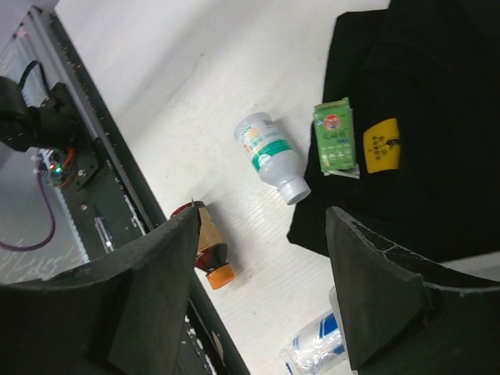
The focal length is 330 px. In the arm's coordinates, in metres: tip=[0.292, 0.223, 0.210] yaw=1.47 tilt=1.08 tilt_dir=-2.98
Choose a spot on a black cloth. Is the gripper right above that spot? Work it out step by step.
Black cloth: pixel (439, 62)
Going straight down, the gripper lands at: (350, 215)
Error right in the image ~ 0.087 m
Error up in the image ~ 0.130 m
Image right, in the arm's axes = (cos(yaw), sin(yaw)) = (cos(1.47), sin(1.47)) = (0.101, 0.995)
Image up, in the arm's axes = (-sin(yaw), cos(yaw)) = (-0.995, 0.101)
Move = error right * image right + error up * image up = 0.087 * (0.101, 0.995) + 0.130 * (-0.995, 0.101) = (-0.121, 0.100) m
Target = tip + move = (0.292, 0.223) + (-0.121, 0.100) = (0.171, 0.323) m
Length of the move = sqrt((-0.121)**2 + 0.100**2) = 0.157 m
Lined up (within 0.02 m)? 0.157 >= 0.02, so no
